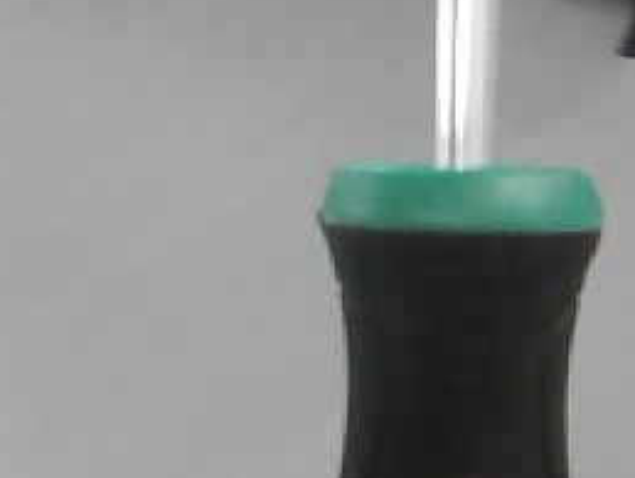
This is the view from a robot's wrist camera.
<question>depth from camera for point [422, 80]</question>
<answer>232.1 centimeters.</answer>
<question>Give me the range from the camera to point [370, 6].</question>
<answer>276.3 centimeters.</answer>
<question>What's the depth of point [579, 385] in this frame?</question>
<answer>164.4 centimeters.</answer>
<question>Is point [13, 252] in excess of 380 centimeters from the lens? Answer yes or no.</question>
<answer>No.</answer>
